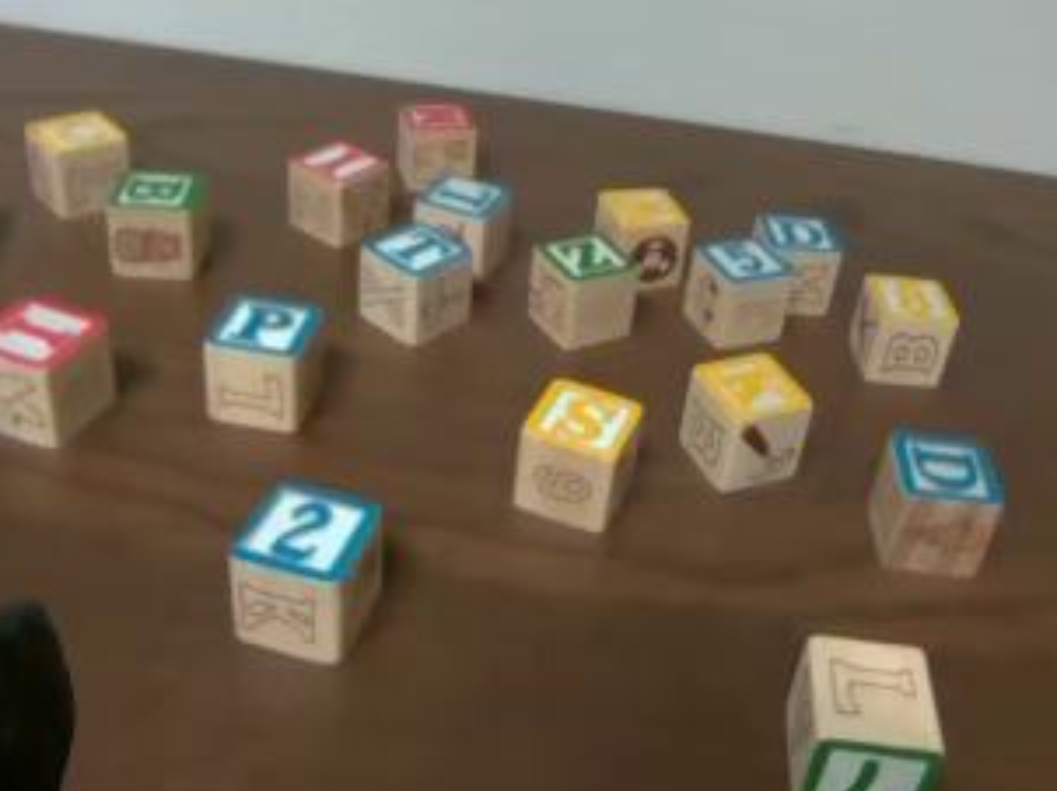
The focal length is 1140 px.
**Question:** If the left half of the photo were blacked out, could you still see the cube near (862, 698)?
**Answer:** yes

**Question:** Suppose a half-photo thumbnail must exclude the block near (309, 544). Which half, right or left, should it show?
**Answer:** right

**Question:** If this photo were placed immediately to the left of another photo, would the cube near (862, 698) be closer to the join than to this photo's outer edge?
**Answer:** yes

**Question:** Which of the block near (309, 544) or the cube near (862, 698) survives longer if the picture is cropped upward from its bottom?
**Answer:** the block

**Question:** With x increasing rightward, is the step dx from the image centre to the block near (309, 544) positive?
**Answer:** no

